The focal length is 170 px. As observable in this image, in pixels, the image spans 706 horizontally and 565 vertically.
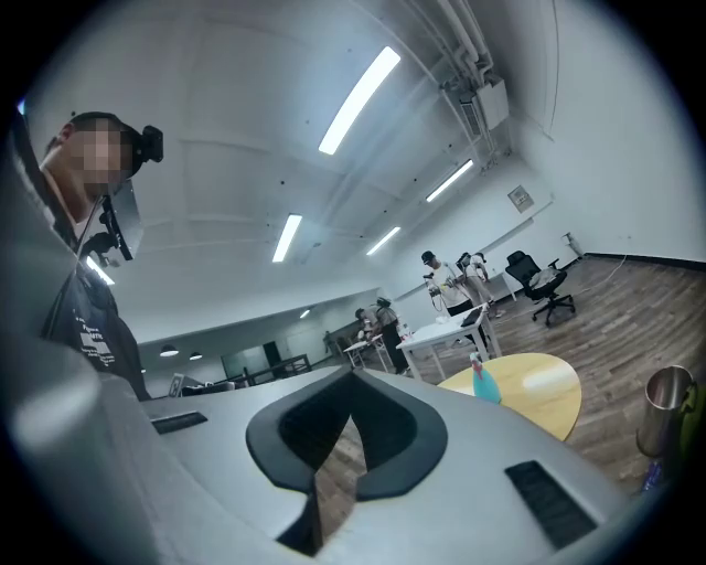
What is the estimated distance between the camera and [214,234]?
3315mm

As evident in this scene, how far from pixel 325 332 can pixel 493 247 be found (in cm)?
778.4

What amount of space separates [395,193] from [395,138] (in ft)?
5.870

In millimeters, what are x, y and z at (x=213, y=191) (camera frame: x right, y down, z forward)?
(-2543, -1683, 2424)

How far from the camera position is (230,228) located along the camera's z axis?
3.404 metres

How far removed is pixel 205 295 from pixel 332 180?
4.507m

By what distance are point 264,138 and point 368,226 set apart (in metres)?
3.868

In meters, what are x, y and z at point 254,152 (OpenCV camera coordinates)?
(-1.584, -2.143, 2.184)

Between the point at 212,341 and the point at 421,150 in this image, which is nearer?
the point at 421,150

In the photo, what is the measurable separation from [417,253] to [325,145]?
16.635 feet

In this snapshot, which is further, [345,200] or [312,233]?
[312,233]

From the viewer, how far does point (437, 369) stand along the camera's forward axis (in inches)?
106.54

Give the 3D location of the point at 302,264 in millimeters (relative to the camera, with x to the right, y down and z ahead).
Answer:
(-1647, -599, 5830)

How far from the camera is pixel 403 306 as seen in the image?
6.893 meters

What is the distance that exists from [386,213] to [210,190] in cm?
458.5

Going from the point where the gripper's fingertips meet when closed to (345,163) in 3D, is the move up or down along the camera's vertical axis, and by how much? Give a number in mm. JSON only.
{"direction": "up", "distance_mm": 2432}

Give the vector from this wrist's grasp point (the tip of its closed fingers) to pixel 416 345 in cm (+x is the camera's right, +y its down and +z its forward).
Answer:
(77.9, 69.3, 168.8)

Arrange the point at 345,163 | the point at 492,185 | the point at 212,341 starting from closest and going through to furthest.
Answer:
the point at 345,163 < the point at 492,185 < the point at 212,341

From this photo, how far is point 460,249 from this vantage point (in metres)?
4.735

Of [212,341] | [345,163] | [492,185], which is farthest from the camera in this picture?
[212,341]

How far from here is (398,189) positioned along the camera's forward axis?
162.22 inches

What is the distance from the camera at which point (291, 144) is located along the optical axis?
231.1 cm

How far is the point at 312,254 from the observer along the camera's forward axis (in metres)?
5.509

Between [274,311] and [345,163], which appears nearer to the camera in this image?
[345,163]

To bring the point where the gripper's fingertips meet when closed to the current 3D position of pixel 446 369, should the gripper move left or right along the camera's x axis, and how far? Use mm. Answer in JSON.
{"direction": "right", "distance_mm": 1693}

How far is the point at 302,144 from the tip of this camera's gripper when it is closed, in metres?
3.418

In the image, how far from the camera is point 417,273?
19.704ft
